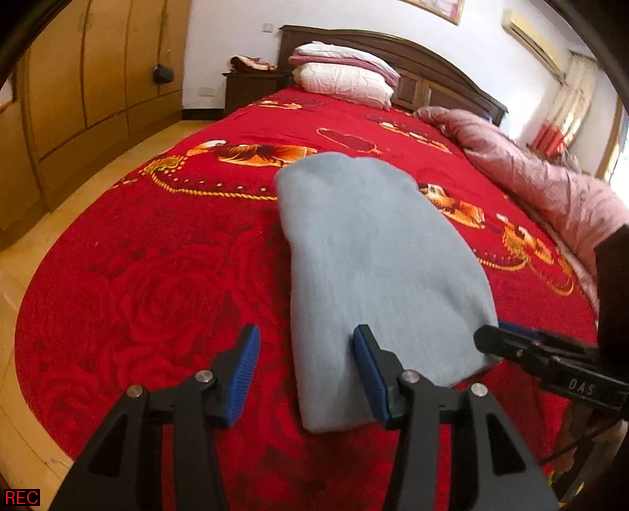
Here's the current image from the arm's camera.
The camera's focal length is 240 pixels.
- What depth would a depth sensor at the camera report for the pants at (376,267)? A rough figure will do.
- 6 in
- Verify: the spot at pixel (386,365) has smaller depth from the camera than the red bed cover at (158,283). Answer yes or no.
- Yes
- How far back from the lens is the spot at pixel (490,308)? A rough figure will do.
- 5 in
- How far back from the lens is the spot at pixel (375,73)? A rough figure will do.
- 40 in
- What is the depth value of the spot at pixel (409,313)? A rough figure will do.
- 5 in
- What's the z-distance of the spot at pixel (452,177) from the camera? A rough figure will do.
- 18 in
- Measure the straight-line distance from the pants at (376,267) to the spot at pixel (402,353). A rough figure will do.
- 2 in
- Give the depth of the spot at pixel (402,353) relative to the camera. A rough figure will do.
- 5 in
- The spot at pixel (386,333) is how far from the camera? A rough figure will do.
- 5 in
